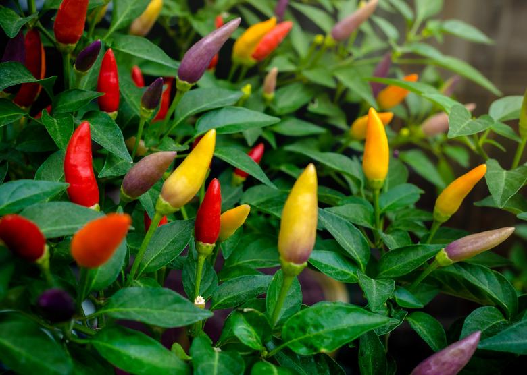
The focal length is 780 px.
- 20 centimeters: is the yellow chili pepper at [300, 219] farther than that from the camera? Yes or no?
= yes
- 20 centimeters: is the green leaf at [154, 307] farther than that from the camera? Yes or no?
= yes
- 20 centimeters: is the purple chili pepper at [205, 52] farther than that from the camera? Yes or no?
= yes
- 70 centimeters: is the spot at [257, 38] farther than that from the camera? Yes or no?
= no
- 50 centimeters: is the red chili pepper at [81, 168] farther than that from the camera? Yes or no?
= no
